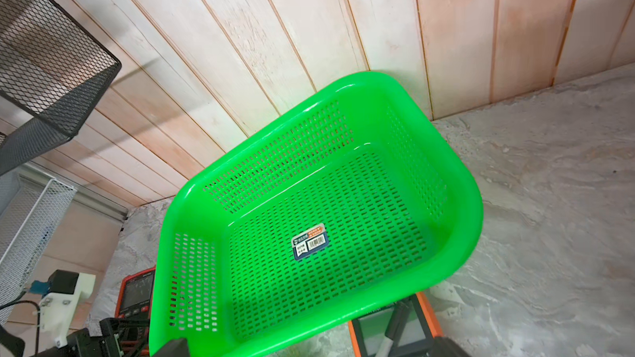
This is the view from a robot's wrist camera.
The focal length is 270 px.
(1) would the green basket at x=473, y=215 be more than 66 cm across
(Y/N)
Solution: N
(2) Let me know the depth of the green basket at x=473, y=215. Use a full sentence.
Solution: Looking through the camera, the green basket at x=473, y=215 is about 0.211 m away.
